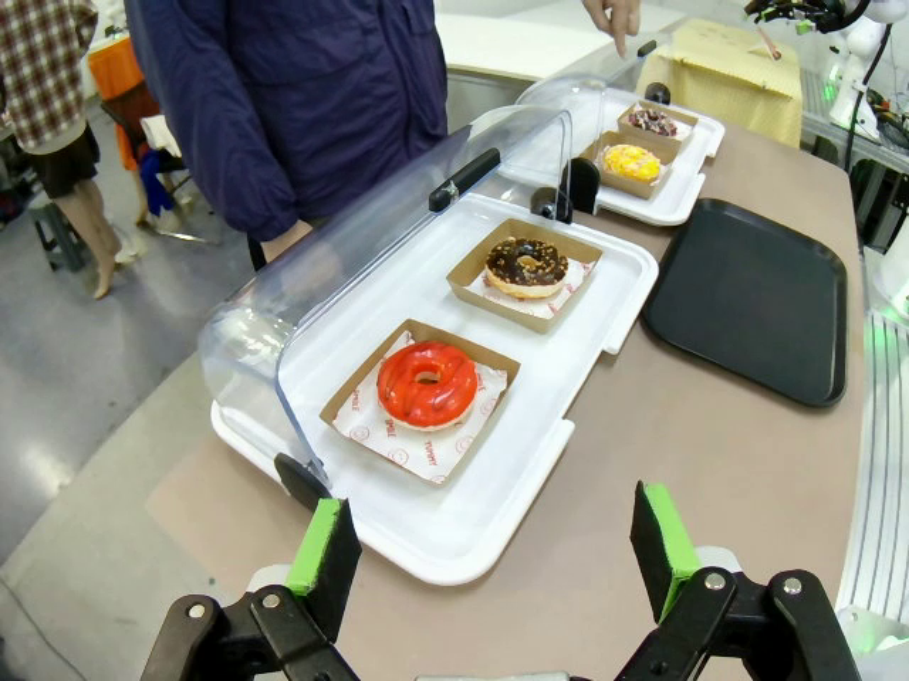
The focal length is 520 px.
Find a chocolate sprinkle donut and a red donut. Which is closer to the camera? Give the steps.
Chocolate sprinkle donut: at (519, 261), depth: about 57.8 cm
Red donut: at (428, 382), depth: about 46.8 cm
Compare the depths: 46.8 < 57.8
Closer to the camera: red donut
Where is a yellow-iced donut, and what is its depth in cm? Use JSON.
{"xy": [632, 162], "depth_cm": 72.6}
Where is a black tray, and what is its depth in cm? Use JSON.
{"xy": [749, 291], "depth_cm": 58.3}
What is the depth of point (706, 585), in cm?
8.8
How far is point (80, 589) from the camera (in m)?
1.086
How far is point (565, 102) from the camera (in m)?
0.587
